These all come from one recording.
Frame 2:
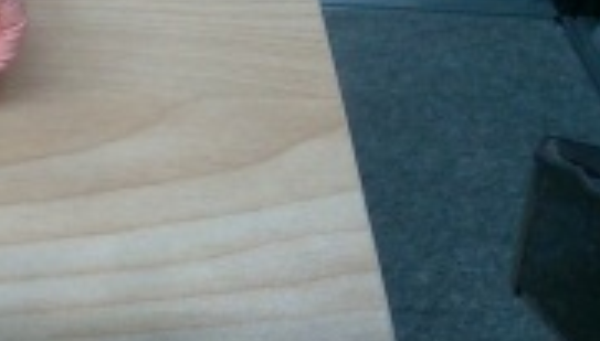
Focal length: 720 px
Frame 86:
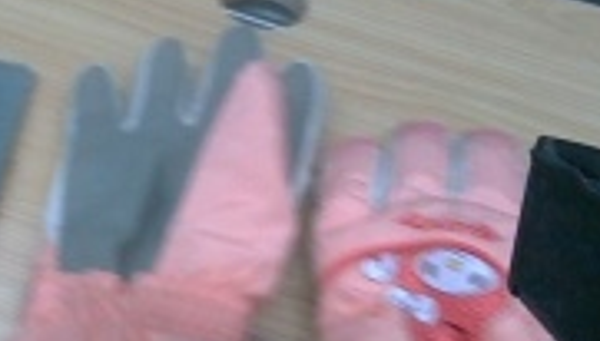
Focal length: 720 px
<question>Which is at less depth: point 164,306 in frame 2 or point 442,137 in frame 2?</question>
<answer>point 164,306 in frame 2</answer>
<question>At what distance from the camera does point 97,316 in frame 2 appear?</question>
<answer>0.131 m</answer>
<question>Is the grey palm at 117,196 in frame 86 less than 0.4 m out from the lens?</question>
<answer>yes</answer>
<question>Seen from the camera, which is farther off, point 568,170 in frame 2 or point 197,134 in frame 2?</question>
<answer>point 197,134 in frame 2</answer>
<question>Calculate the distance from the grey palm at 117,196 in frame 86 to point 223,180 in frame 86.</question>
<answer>0.040 m</answer>
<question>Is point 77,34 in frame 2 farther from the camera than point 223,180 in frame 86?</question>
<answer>no</answer>
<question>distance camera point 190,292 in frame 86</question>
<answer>0.239 m</answer>
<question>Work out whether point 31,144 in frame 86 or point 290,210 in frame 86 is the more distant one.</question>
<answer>point 31,144 in frame 86</answer>
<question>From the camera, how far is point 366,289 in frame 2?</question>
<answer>0.146 m</answer>
